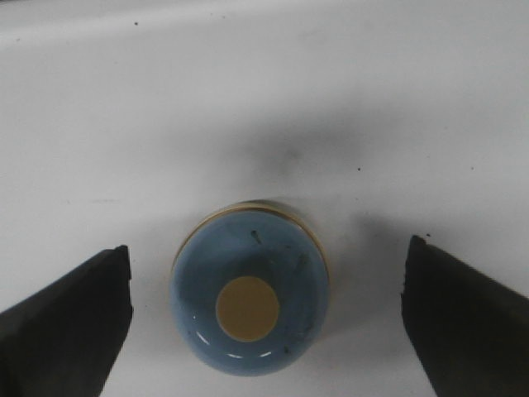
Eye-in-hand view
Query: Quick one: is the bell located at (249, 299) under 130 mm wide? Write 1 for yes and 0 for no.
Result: 1
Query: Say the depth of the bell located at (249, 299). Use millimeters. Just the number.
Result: 133
